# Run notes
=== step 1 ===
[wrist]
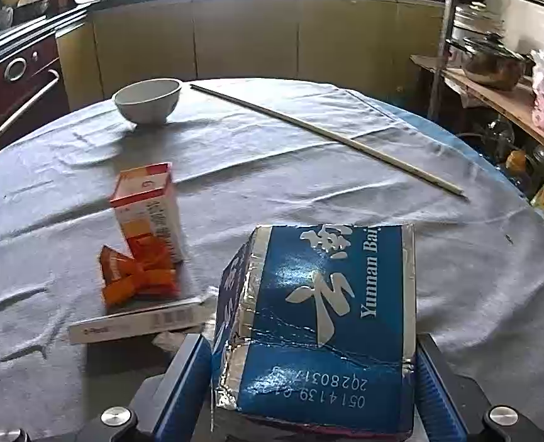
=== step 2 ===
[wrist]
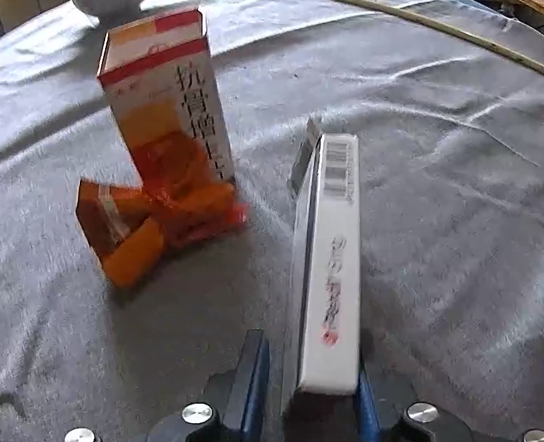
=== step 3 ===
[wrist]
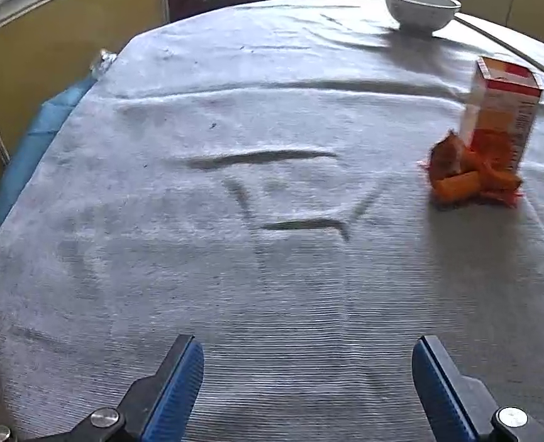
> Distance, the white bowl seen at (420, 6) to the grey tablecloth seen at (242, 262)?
Close to 44.1 centimeters.
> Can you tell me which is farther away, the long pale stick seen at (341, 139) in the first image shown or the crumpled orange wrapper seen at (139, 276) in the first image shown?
The long pale stick.
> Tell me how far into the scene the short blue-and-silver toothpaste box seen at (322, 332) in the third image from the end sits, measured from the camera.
Depth: 10.5 centimeters.
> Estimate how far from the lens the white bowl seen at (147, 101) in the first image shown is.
54.9 centimeters, roughly.
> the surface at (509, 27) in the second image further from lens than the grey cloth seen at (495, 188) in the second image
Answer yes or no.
yes
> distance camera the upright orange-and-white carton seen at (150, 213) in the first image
Roughly 31.5 centimeters.
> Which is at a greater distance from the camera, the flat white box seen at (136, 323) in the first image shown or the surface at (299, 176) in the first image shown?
I'd go with the surface at (299, 176) in the first image shown.
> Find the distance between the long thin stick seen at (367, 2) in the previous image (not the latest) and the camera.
About 37.0 centimeters from the camera.
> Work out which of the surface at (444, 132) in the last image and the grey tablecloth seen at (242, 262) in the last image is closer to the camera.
The grey tablecloth seen at (242, 262) in the last image is nearer the lens.
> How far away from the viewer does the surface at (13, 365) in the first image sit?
Estimated at 25.9 centimeters.
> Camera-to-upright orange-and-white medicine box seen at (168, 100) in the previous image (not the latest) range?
15.4 centimeters from the camera.
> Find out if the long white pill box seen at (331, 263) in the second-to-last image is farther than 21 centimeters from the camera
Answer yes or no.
no
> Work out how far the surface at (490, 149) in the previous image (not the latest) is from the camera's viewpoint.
It's 21.5 centimeters away.
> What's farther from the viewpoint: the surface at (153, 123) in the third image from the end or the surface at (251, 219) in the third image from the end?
The surface at (153, 123) in the third image from the end is the farther one.
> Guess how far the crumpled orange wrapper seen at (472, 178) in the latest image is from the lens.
That's 23.7 centimeters.
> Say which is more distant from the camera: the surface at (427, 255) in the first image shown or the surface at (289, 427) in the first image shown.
The surface at (427, 255) in the first image shown, by depth.
